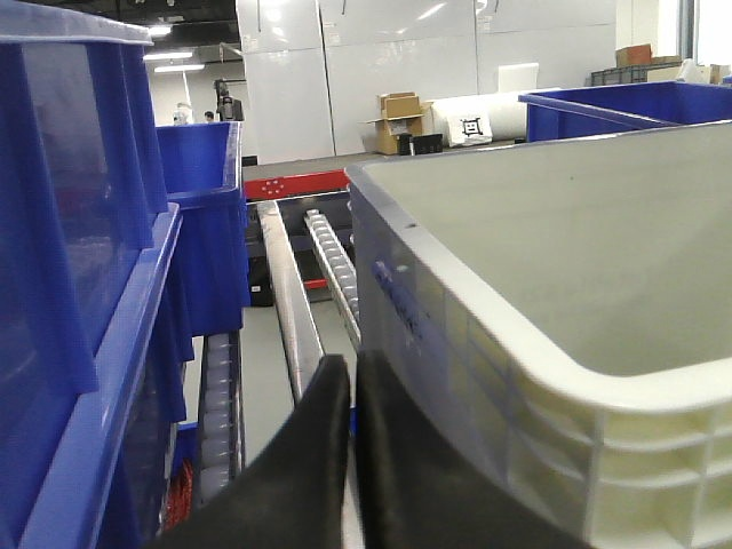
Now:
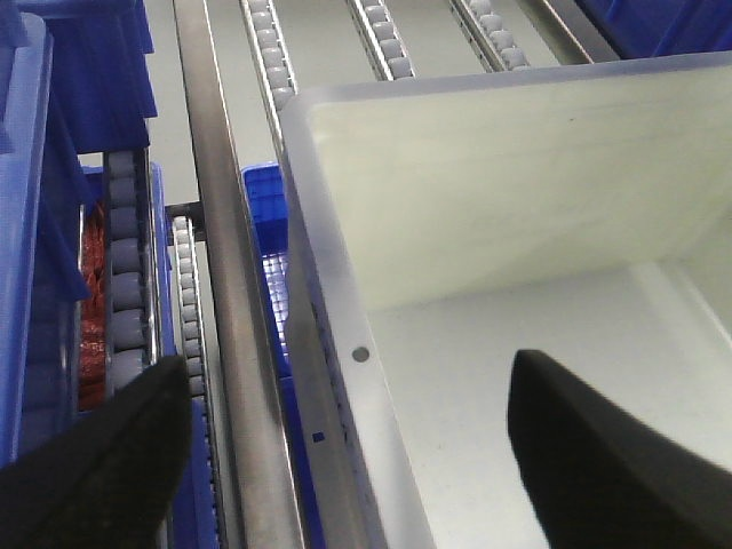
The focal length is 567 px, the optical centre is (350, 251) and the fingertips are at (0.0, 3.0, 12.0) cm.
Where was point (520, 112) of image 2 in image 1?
[526, 171]
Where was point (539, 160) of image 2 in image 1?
[556, 218]
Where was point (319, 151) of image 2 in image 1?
[376, 182]
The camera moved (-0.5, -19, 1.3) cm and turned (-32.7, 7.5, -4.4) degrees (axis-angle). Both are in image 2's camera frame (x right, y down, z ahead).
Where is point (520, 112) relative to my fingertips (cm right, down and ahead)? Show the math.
In image 1: (526, 171)
Lens distortion: small
With the camera's turn undone = (526, 171) rotated by (32.7, -7.5, 4.4) degrees = (505, -208)
Parallax in y = -208 − 112 = -320 px
Pixels from centre = -208 − 251 = -459 px
Depth = (focal length × move down − pixels from centre × move ahead) ÷ parallax = (567 × (-19) − (-459) × 1.3) ÷ (-320) = (-10773 − (-596.7)) ÷ (-320) = -10176.3 ÷ (-320) = 31.8 cm
Right of the camera = (x − centre x) × depth ÷ focal length = (520 − 350) × 31.8 ÷ 567 = 9.5 cm
Down from the camera = (y − centre y) × depth ÷ focal length = (112 − 251) × 31.8 ÷ 567 = -7.8 cm
Offset = (right, down, depth) − fingertips = (9.5, -7.8, 31.8) − (0.0, 3.0, 12.0) = (9.5, -10.8, 19.8) cm
Is that point where the fingertips would close? no
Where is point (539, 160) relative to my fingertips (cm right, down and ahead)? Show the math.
In image 1: (556, 218)
Lens distortion: small
With the camera's turn undone = (556, 218) rotated by (32.7, -7.5, 4.4) degrees = (525, -133)
Parallax in y = -133 − 160 = -293 px
Pixels from centre = -133 − 251 = -384 px
Depth = (focal length × move down − pixels from centre × move ahead) ÷ parallax = (567 × (-19) − (-384) × 1.3) ÷ (-293) = (-10773 − (-499.2)) ÷ (-293) = -10273.8 ÷ (-293) = 35.1 cm
Right of the camera = (x − centre x) × depth ÷ focal length = (539 − 350) × 35.1 ÷ 567 = 11.7 cm
Down from the camera = (y − centre y) × depth ÷ focal length = (160 − 251) × 35.1 ÷ 567 = -5.6 cm
Offset = (right, down, depth) − fingertips = (11.7, -5.6, 35.1) − (0.0, 3.0, 12.0) = (11.7, -8.6, 23.1) cm
Is that point where the fingertips would close? no
